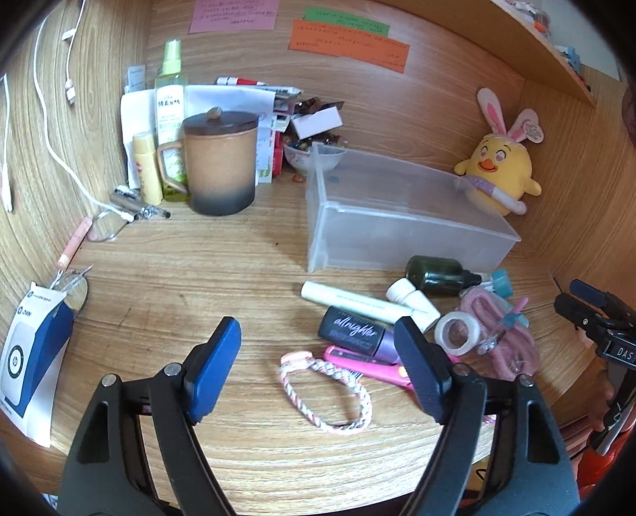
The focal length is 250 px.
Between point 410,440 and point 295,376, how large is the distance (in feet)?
0.32

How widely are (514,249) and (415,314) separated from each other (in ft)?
1.11

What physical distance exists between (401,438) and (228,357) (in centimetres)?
13.4

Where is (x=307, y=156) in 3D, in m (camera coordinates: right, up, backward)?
(-0.015, 0.147, -0.336)

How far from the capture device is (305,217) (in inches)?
11.94

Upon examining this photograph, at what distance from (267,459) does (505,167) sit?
1.752 ft

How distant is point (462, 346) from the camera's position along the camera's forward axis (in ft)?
0.54

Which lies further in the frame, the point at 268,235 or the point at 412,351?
the point at 268,235

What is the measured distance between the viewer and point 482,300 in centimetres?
21.2

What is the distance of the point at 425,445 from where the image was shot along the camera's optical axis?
0.12 m

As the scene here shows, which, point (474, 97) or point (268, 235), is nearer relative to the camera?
point (268, 235)

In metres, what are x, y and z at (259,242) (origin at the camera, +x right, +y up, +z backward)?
(-0.062, 0.016, -0.256)

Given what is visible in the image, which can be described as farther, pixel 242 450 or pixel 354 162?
pixel 354 162

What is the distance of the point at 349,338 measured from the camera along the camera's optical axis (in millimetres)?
159

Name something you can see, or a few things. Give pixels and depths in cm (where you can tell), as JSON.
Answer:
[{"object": "lidded brown mug", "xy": [221, 166], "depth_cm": 23.1}, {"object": "dark green bottle", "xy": [438, 270], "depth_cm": 21.2}, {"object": "tape roll", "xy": [458, 331], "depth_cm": 20.3}, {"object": "clear plastic bin", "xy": [398, 222]}, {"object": "braided bracelet", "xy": [325, 392]}, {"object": "pale tube", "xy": [345, 301], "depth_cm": 19.1}]

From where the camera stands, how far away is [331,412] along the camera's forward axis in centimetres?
14.2

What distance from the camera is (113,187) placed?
0.27m

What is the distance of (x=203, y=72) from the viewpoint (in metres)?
0.29
